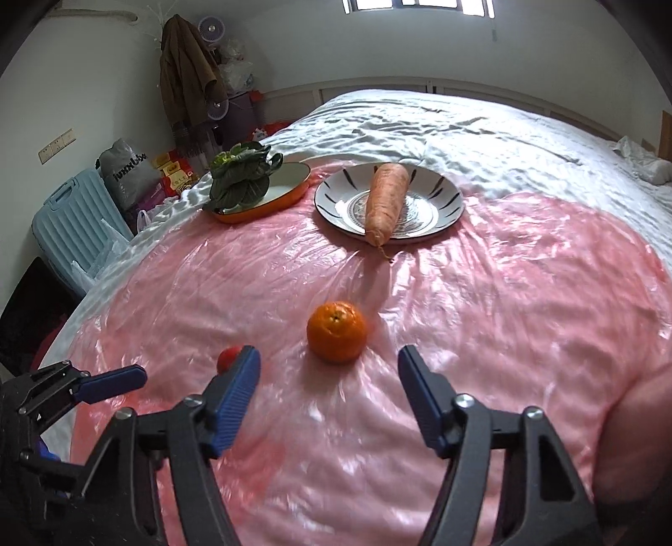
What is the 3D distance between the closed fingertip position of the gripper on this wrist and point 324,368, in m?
0.061

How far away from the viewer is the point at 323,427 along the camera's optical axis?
0.152 meters

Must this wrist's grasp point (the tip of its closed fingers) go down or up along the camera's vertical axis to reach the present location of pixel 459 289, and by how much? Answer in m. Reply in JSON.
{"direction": "up", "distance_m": 0.030}

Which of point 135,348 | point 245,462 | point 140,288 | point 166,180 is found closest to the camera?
point 245,462

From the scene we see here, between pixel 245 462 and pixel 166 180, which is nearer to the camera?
pixel 245 462

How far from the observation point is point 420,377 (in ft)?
0.298

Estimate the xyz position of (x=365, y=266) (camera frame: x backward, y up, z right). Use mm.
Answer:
(-242, 14, 34)

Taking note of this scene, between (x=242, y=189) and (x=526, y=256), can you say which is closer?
(x=526, y=256)

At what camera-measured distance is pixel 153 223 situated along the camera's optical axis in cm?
45.1

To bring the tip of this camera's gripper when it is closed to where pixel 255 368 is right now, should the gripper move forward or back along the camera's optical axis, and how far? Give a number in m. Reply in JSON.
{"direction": "back", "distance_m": 0.018}

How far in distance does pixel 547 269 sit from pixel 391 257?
170mm

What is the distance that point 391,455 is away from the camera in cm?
12.9

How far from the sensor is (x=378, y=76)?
130.4 cm

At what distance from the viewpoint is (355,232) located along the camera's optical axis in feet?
0.874

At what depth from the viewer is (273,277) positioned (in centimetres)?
24.2

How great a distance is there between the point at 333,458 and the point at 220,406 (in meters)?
0.102

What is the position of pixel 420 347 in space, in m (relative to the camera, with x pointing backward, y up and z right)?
(-0.175, -0.048, 0.066)

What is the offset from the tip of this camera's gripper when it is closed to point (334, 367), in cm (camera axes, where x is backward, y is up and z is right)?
(-5.3, -2.7, 0.3)

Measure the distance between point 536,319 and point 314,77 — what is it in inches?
78.05

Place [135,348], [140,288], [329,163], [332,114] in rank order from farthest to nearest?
[332,114] > [329,163] > [140,288] > [135,348]

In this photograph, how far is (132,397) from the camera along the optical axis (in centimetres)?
17.2

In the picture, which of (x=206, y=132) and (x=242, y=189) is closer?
(x=242, y=189)

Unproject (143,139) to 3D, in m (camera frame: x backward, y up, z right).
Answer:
(-1.075, 0.856, -1.116)

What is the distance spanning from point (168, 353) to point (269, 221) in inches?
7.69

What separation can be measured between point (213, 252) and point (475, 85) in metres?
1.806

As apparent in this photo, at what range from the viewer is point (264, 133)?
1.552 m

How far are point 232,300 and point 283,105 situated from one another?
2.032m
